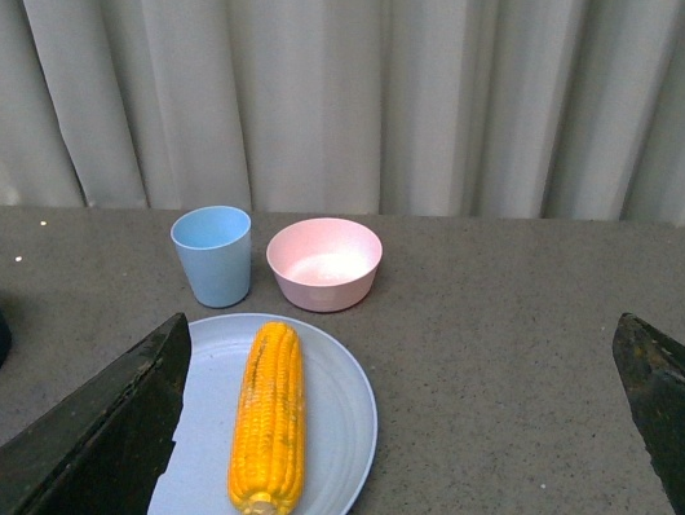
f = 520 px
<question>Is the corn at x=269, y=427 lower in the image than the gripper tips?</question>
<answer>yes</answer>
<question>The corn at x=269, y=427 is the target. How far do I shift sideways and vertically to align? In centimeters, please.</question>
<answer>left 6, down 23</answer>
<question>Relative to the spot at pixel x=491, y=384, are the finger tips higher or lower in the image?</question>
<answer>higher</answer>
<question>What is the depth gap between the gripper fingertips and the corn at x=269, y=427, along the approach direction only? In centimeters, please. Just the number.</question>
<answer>15</answer>
